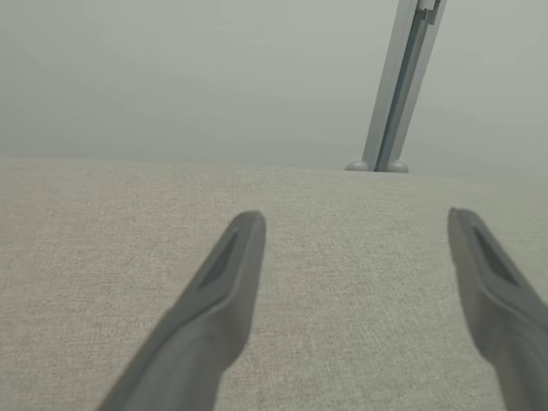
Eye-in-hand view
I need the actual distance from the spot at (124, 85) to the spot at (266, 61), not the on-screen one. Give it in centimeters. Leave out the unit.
18.5
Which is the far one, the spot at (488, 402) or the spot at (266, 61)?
spot at (266, 61)
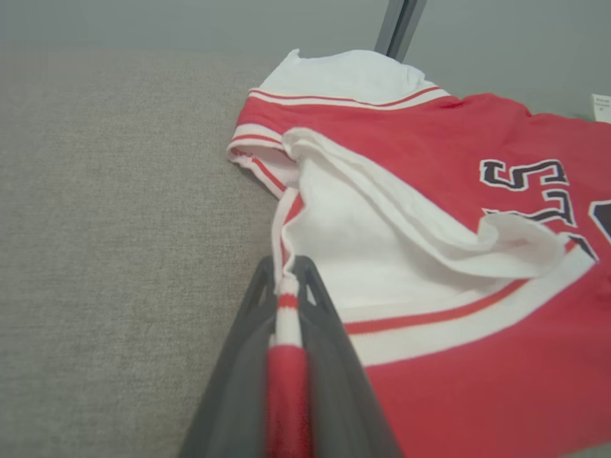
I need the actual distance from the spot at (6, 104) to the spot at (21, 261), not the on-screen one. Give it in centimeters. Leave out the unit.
13.8
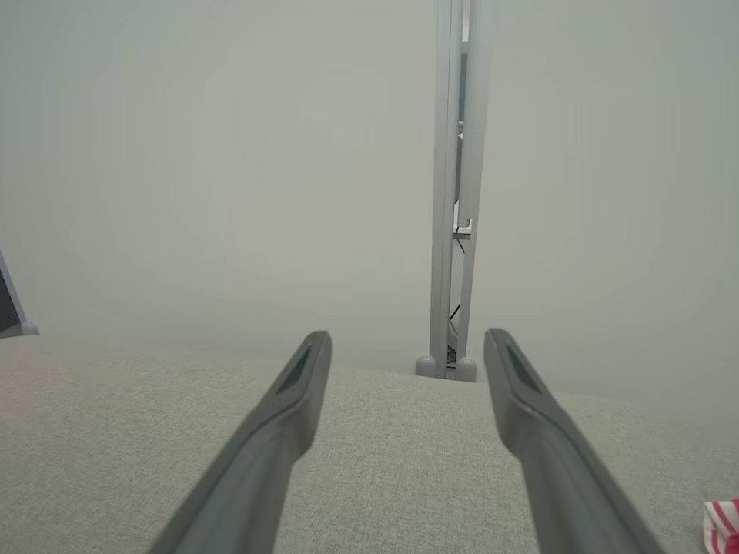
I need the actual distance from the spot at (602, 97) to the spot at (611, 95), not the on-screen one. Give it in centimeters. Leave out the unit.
1.2
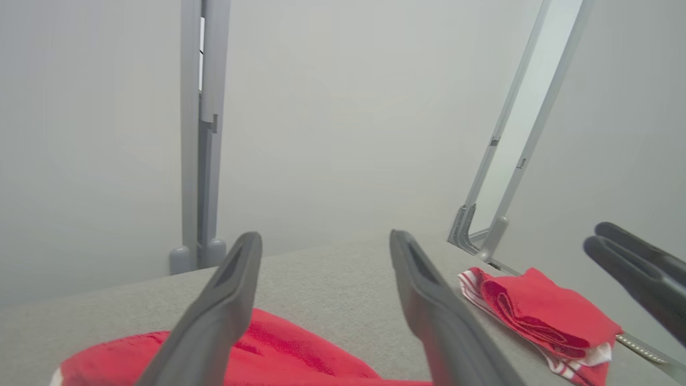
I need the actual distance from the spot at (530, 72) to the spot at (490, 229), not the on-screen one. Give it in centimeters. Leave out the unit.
55.1
